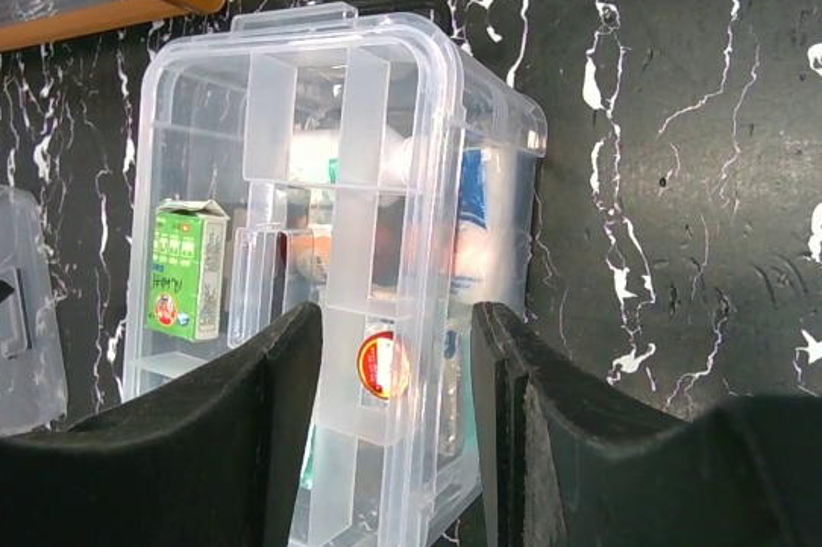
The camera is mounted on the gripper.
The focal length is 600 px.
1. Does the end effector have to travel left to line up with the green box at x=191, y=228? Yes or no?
Yes
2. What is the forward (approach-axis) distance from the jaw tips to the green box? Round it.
The approach depth from the fingertips to the green box is about 0.09 metres.
